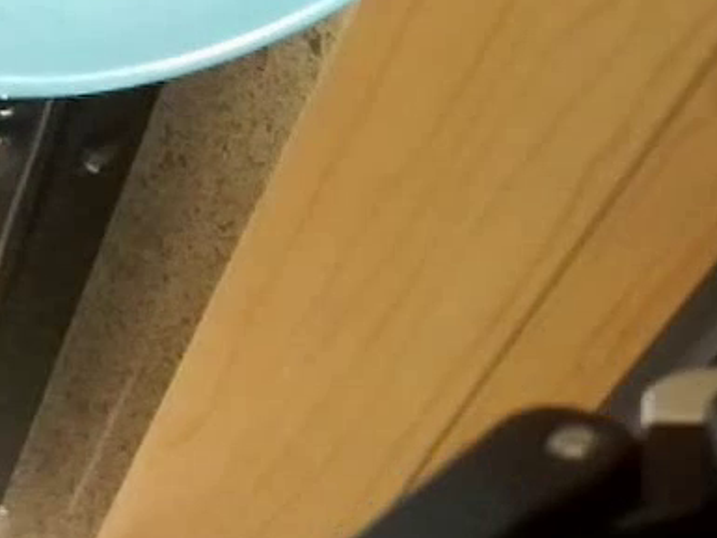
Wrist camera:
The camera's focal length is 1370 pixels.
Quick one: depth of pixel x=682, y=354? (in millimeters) 190
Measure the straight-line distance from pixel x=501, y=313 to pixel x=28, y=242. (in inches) 21.4
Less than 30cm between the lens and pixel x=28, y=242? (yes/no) No.
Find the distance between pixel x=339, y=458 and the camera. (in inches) 9.5
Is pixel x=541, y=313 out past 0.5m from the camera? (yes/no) No.
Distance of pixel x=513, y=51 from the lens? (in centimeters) 18.9
